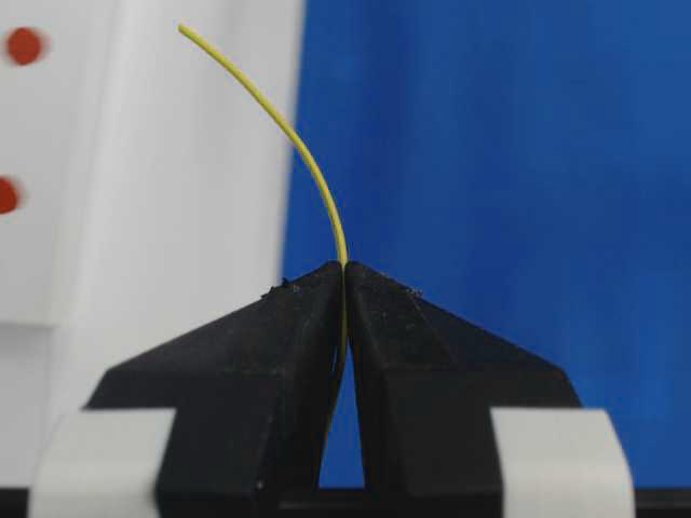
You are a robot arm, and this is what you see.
**Question:** Can you tell how far the point at <436, 132> is from the camera? Round it.
**Answer:** 32 centimeters

**Question:** Where along the depth axis is the point at <479, 55>, counting from the camera? Round it.
**Answer:** 32 centimeters

**Question:** What's the range from the camera to the point at <243, 487>? Round it.
**Answer:** 6 centimeters

